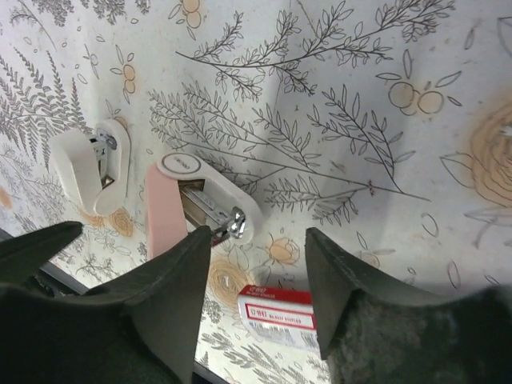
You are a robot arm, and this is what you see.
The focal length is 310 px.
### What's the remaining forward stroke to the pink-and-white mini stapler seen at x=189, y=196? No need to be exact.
24 mm in the pointing direction.

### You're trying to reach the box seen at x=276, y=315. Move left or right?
Right, no doubt.

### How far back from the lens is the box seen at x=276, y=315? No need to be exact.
About 168 mm.

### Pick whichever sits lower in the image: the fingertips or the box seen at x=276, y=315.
In the image, the box seen at x=276, y=315 appears lower than the fingertips.

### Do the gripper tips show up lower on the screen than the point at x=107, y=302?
No.

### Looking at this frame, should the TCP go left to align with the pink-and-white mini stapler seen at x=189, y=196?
yes

